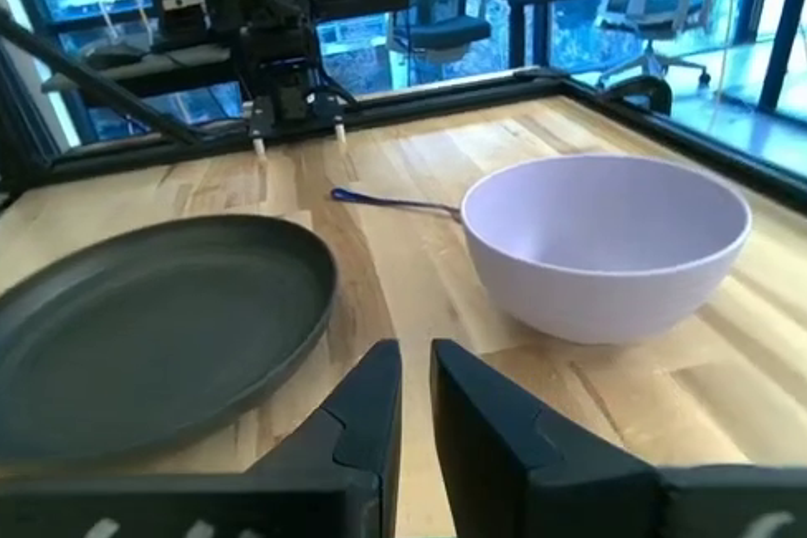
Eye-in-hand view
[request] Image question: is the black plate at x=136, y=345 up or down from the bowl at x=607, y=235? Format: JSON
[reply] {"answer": "down"}
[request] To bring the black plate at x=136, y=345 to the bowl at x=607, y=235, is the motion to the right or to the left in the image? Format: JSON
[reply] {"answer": "right"}
